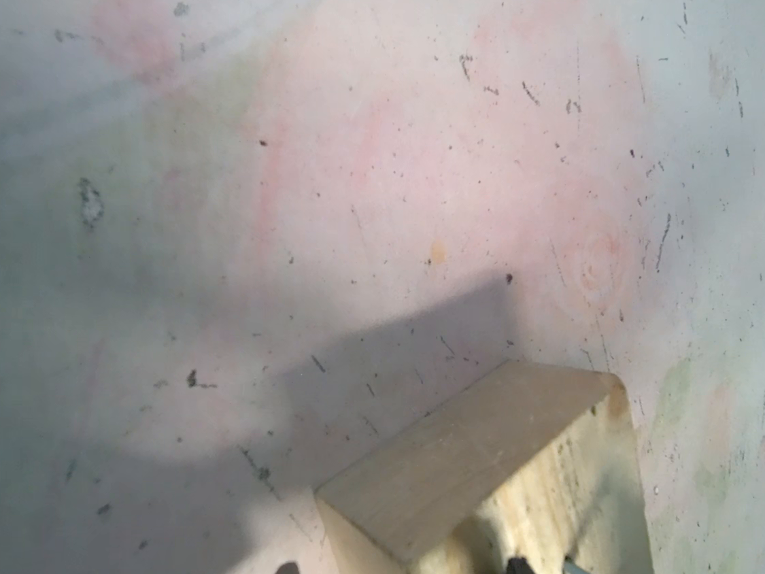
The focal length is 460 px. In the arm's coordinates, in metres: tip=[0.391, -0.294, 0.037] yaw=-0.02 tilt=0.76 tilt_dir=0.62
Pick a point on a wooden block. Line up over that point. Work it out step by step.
Wooden block: at (467, 460)
Where the gripper would land: (399, 569)
Offset right in the image ≈ 0.019 m
Offset up in the image ≈ 0.017 m
Image right, in the arm's axes = (cos(yaw), sin(yaw)) = (cos(-0.02), sin(-0.02)) = (1.000, -0.020)
Image up, in the arm's axes = (-sin(yaw), cos(yaw)) = (0.020, 1.000)
Move = offset right · image right + offset up · image up = 0.019 · (1.000, -0.020) + 0.017 · (0.020, 1.000) = (0.019, 0.017) m
New position = tip + move = (0.391, -0.294) + (0.019, 0.017) = (0.410, -0.277) m
Length of the move = √(0.019² + 0.017²) = 0.025 m
Lined up before the move (within 0.02 m)? 0.025 ≥ 0.02, so no
